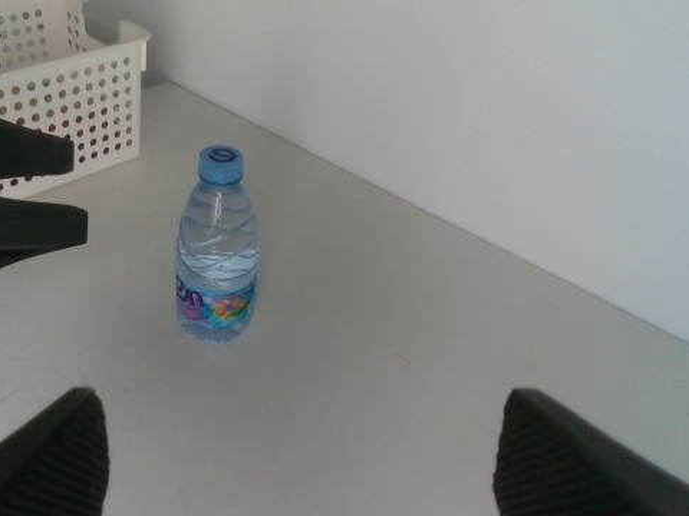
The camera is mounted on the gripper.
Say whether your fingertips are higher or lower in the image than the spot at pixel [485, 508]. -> higher
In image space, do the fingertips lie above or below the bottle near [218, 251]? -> below
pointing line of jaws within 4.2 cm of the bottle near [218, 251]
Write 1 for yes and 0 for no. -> 0
